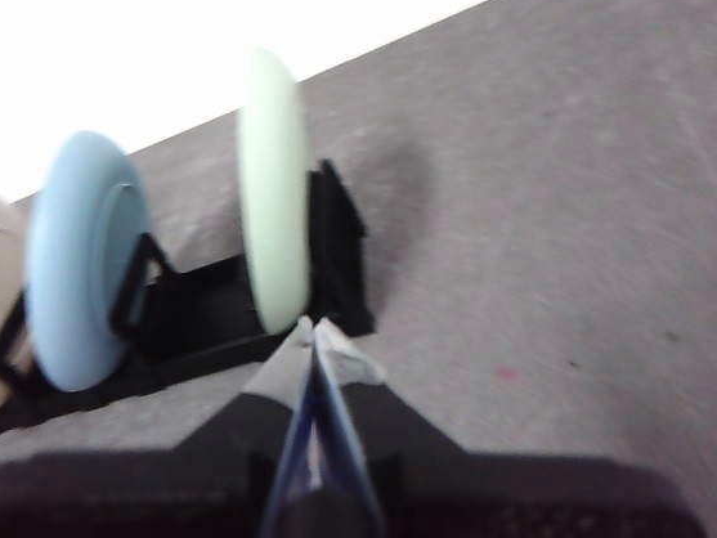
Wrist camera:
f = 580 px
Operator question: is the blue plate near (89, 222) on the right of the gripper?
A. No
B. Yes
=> A
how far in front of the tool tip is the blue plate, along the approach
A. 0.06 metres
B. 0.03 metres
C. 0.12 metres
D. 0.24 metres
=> D
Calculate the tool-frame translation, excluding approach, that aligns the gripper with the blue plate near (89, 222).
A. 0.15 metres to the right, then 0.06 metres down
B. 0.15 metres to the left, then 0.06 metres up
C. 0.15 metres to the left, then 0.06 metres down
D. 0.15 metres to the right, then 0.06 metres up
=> C
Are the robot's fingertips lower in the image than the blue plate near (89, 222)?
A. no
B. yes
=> B
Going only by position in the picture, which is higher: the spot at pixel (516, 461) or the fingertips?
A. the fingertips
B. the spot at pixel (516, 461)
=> A
